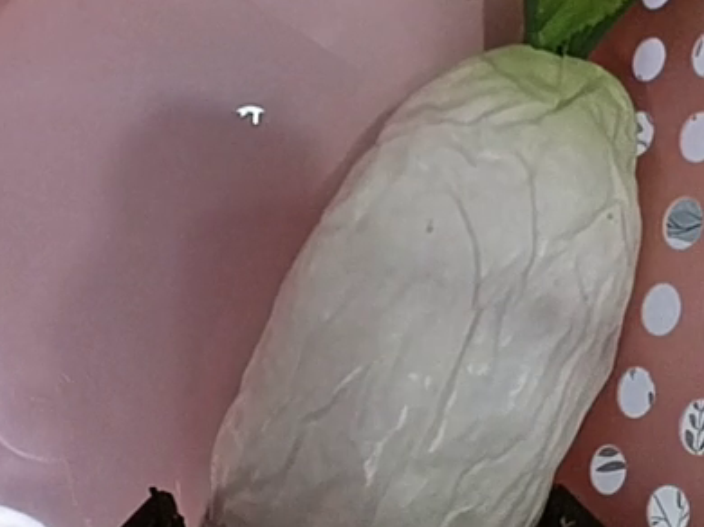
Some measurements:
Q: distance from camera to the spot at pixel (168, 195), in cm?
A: 10.2 centimeters.
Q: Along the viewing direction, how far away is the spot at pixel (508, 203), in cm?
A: 7.5 centimeters.
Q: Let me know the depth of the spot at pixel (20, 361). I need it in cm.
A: 10.0 centimeters.
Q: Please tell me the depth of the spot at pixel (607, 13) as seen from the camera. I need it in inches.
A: 3.5 inches.
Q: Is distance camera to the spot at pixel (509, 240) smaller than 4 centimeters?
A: No.
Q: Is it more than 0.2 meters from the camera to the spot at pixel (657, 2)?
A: No.
